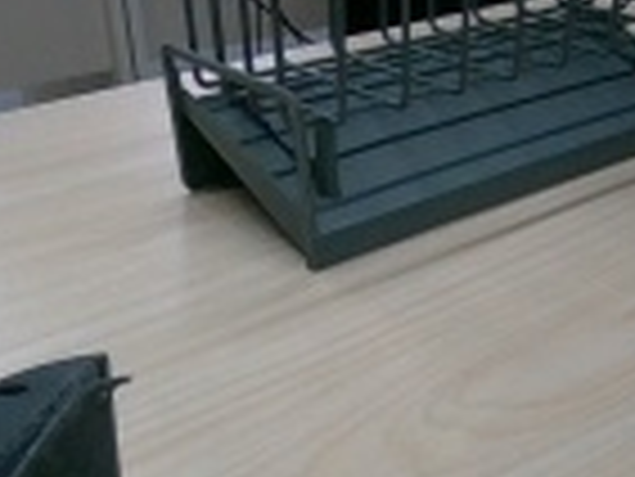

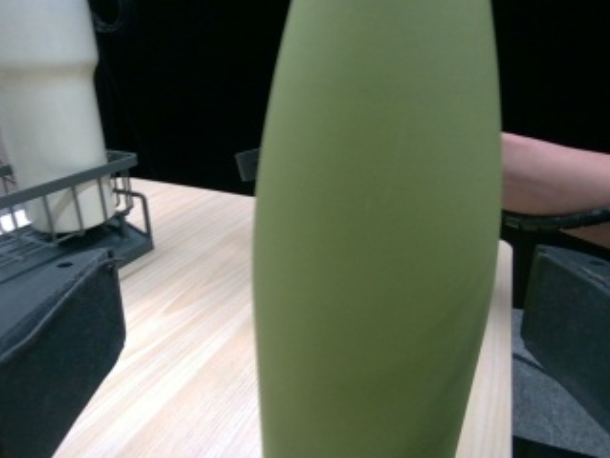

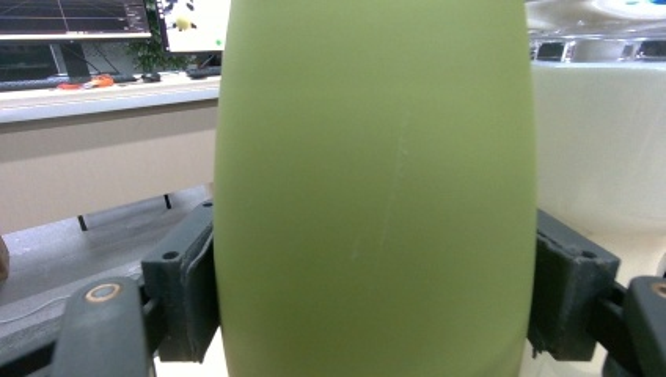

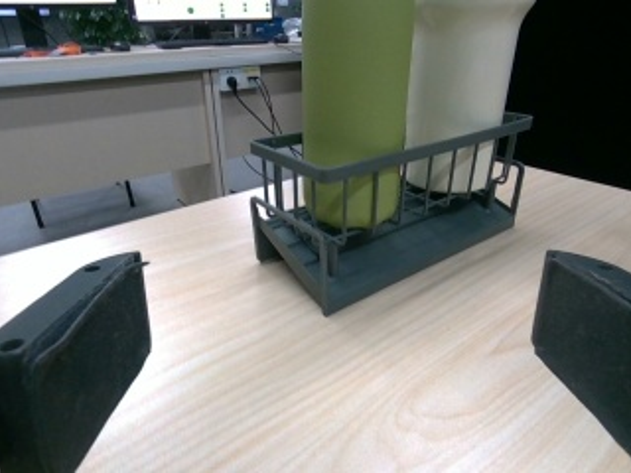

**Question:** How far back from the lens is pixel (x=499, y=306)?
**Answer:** About 30.1 cm

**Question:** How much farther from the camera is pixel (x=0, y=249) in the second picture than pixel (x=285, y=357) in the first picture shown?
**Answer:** 7.0 cm

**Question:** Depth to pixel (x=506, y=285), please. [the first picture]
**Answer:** About 32.0 cm

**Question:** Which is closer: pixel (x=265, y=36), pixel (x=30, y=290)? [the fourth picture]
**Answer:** Pixel (x=30, y=290)

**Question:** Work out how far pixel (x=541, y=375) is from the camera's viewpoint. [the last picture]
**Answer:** About 24.2 cm

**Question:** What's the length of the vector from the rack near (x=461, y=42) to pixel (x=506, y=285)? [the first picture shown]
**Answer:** About 12.2 cm

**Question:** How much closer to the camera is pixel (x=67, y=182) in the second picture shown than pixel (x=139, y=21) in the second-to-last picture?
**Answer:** 113.0 cm

